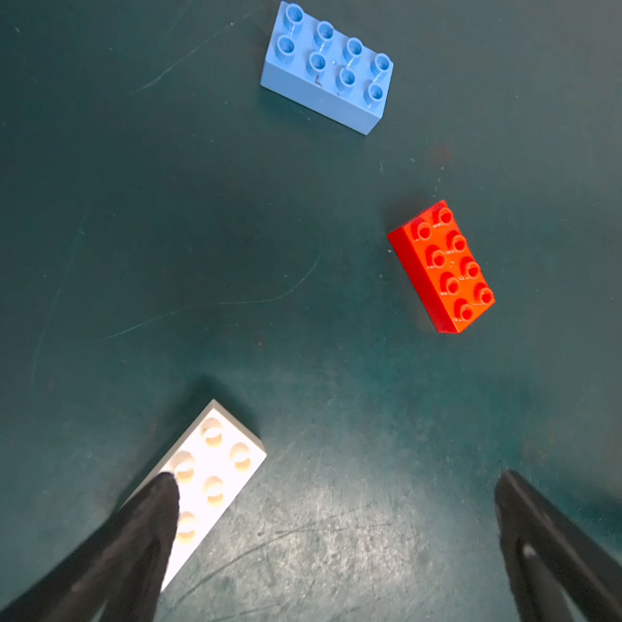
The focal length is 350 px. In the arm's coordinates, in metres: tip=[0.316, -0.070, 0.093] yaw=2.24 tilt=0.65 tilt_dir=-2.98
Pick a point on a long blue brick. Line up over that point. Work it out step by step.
Long blue brick: pixel (322, 70)
Where the gripper would land: (280, 428)
Offset right in the image ≈ 0.014 m
Offset up in the image ≈ 0.161 m
Image right, in the arm's axes = (cos(yaw), sin(yaw)) = (cos(2.24), sin(2.24)) = (-0.620, 0.784)
Image up, in the arm's axes = (-sin(yaw), cos(yaw)) = (-0.784, -0.620)
Move = offset right × image right + offset up × image up = 0.014 × (-0.620, 0.784) + 0.161 × (-0.784, -0.620) = (-0.135, -0.089) m
Goal = tip + move = (0.316, -0.070) + (-0.135, -0.089) = (0.181, -0.159) m
Length of the move = √((-0.135)² + (-0.089)²) = 0.162 m
Already lined up (within 0.02 m)? 0.162 ≥ 0.02, so no
